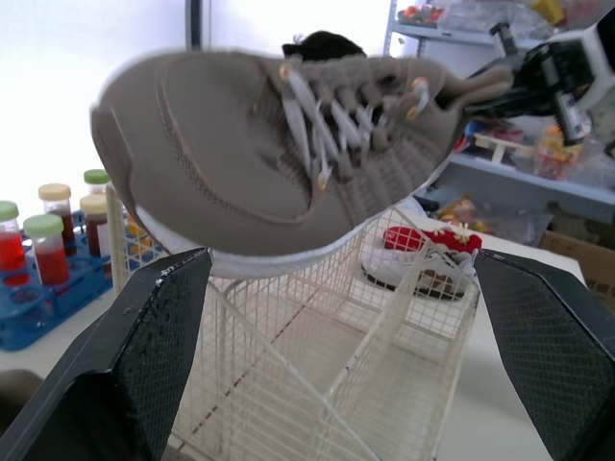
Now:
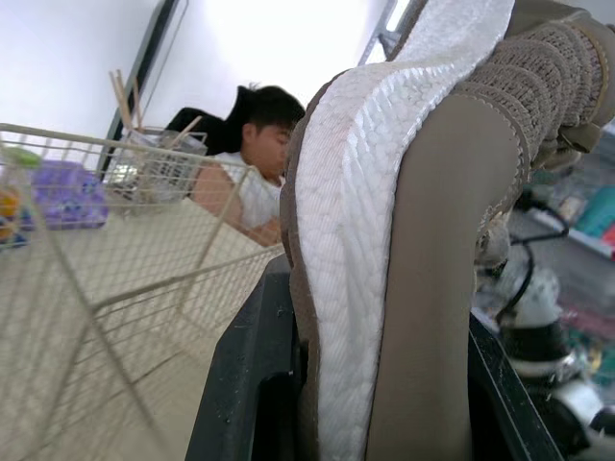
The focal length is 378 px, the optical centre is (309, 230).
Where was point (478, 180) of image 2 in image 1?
moved
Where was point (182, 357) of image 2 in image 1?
[305, 312]
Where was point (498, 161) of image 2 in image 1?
moved
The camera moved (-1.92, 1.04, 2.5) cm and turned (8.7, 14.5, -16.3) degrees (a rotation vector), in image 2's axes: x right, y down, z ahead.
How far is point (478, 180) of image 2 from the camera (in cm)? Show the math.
In image 1: it moved, so can't triangulate
Depth by eye ≈ 6.8 cm
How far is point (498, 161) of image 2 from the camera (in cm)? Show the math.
In image 1: it moved, so can't triangulate
Depth by eye ≈ 7.8 cm
